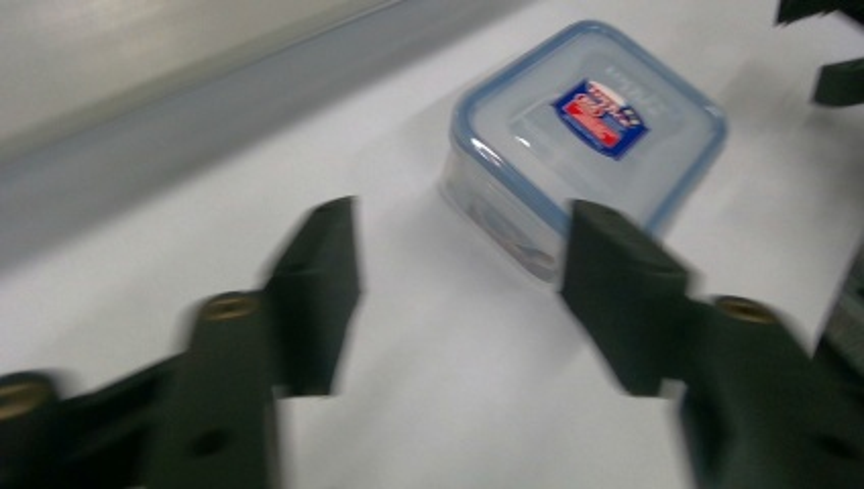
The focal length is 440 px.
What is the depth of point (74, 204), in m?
0.17
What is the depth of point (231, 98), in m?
0.21
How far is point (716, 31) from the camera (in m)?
0.35
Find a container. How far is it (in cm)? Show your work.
Location: (585, 139)
Opposite edges: (497, 73), (658, 223)
Size in the image = √((658 - 497)² + (223 - 73)²) = 220 px
Physical size ≈ 8.9 cm
Depth = focal length × physical size / size in the image = 440 × 8.9 / 220 = 17.8 cm
